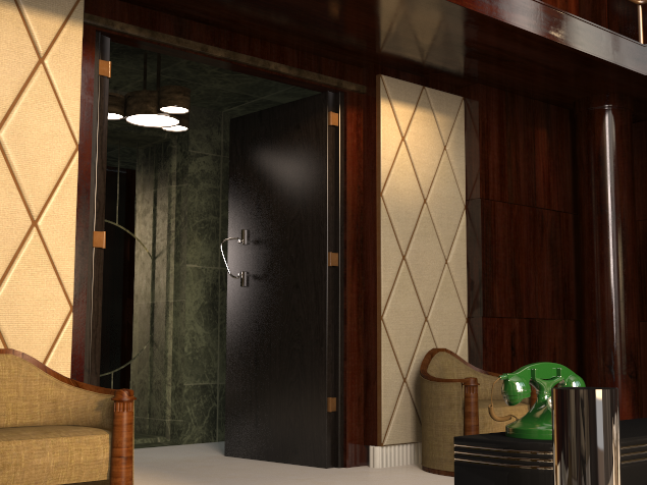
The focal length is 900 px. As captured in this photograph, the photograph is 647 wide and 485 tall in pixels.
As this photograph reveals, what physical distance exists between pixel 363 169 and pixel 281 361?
1018mm

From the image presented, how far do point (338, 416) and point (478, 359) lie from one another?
2.66 feet

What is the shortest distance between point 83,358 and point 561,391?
98.7 inches

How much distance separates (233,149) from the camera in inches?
192

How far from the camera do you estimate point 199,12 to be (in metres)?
3.77

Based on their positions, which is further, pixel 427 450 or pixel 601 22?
pixel 601 22

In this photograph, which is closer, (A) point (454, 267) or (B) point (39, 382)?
(B) point (39, 382)

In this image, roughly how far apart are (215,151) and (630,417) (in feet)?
9.46

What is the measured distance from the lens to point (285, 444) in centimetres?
437

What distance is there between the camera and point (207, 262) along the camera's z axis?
5521 millimetres

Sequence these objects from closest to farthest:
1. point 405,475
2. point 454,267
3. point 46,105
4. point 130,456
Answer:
1. point 130,456
2. point 46,105
3. point 405,475
4. point 454,267

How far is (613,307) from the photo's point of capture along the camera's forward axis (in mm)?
4707

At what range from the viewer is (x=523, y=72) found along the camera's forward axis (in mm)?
4498

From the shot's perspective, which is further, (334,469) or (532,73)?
(532,73)

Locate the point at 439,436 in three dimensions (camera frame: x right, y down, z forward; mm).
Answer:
(507, 847, 3916)

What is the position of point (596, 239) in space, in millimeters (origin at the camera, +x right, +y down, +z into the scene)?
(1470, -14, 4783)

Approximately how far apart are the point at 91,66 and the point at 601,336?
2892 millimetres

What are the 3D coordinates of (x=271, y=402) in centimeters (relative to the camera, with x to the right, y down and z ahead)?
(-25, 79, 447)

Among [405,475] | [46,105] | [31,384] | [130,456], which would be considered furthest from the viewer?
[405,475]

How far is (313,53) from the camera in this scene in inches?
168

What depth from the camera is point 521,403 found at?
4.15m

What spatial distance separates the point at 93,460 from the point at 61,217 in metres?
0.93

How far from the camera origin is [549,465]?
4.82ft
